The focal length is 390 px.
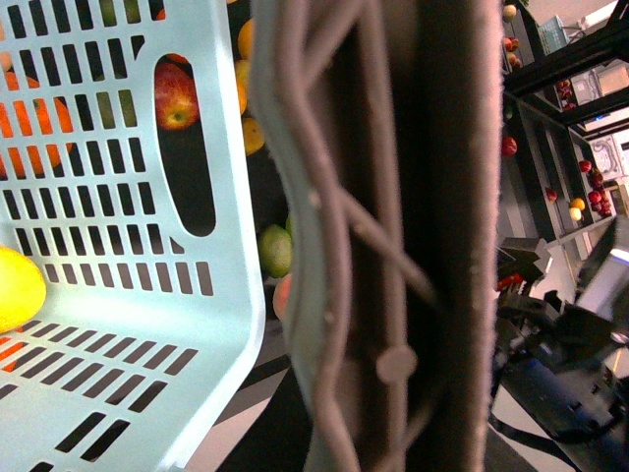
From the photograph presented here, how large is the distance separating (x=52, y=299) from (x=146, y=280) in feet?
0.247

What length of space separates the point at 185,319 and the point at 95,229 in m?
0.081

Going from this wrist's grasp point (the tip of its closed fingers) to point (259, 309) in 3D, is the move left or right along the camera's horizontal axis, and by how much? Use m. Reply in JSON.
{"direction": "left", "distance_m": 0.039}

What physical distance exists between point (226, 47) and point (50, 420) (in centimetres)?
21.3

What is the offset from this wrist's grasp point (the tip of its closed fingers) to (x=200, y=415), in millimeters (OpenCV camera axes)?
(-64, 65, 91)

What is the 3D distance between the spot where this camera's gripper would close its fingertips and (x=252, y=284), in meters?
0.130

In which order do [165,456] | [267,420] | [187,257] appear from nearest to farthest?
[267,420] → [165,456] → [187,257]

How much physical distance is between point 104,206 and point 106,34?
0.100m

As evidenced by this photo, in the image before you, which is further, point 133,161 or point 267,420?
point 133,161

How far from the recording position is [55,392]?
0.210 meters

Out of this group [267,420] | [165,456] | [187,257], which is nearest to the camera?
[267,420]

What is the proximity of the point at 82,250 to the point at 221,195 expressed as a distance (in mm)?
118

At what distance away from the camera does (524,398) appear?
231mm

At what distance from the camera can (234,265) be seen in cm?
22.3

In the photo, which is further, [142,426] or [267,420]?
[142,426]

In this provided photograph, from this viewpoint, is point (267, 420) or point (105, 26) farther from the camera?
point (105, 26)

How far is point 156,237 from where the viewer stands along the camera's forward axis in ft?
0.844

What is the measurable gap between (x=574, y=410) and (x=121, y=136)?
298 mm

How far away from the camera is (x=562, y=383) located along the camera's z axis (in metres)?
0.215

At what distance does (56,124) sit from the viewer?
0.248 m

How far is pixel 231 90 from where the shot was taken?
196mm

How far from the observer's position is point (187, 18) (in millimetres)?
195

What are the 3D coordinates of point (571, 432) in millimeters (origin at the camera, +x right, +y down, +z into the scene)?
(148, 110, 223)

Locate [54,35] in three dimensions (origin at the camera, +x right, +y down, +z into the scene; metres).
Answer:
(-0.141, -0.111, 0.211)

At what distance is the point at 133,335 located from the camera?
0.247 metres

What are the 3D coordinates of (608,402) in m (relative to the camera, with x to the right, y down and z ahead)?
(0.162, 0.089, 0.213)

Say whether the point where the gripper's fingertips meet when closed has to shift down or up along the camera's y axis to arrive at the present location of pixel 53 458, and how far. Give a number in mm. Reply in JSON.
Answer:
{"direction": "down", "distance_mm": 81}
